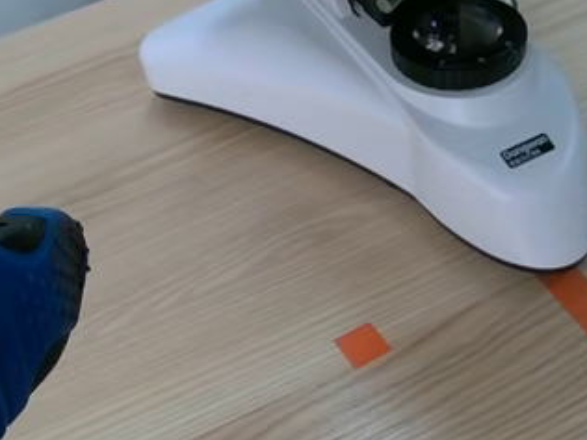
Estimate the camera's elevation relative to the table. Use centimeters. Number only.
28.9
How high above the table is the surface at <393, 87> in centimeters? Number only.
6.9
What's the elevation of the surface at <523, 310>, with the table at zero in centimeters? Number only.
0.0
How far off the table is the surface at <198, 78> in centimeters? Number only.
3.4
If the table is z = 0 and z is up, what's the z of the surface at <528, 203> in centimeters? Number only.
4.4
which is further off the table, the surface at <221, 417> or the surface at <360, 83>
surface at <360, 83>
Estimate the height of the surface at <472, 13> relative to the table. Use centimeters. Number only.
9.1
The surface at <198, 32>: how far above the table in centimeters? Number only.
5.5
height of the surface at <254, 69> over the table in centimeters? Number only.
5.0
